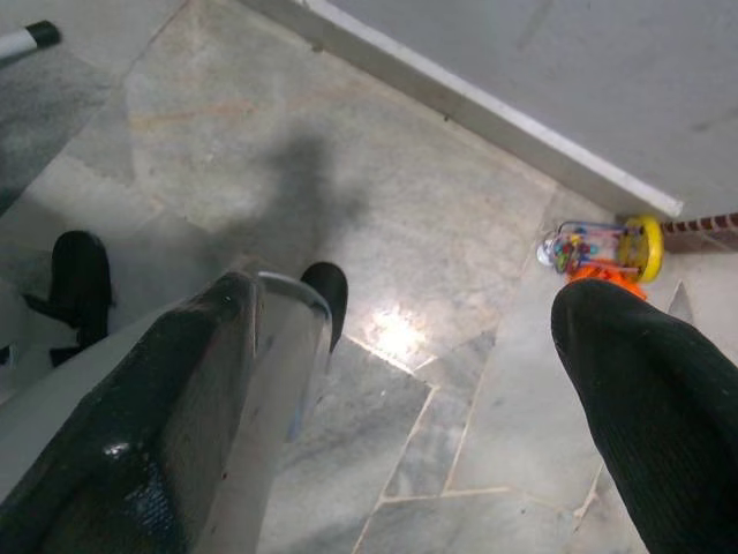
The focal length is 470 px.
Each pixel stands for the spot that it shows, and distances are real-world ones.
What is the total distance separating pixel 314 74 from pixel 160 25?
21.8 cm

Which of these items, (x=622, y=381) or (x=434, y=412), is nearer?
(x=622, y=381)

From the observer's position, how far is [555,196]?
637 mm

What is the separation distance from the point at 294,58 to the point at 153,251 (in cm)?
32.5

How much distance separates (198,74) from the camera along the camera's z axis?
0.632 meters

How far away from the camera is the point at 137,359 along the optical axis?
0.066 m

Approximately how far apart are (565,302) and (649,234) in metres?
0.552

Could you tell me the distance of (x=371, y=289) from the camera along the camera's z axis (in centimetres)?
63.9

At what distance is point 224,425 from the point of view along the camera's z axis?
0.080m

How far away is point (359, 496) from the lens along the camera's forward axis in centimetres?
64.1

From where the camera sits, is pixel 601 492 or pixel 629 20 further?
pixel 601 492

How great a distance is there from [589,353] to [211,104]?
2.127ft

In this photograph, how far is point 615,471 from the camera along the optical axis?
0.259 ft

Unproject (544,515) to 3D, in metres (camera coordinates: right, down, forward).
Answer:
(0.251, 0.341, 0.647)

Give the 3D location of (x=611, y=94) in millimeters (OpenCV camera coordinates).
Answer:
(227, -164, 427)

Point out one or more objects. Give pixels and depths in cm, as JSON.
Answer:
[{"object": "toy", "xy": [599, 248], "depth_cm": 63.5}, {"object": "floor", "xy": [346, 150], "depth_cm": 63.5}]

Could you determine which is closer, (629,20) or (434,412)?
(629,20)

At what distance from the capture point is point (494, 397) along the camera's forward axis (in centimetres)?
64.2
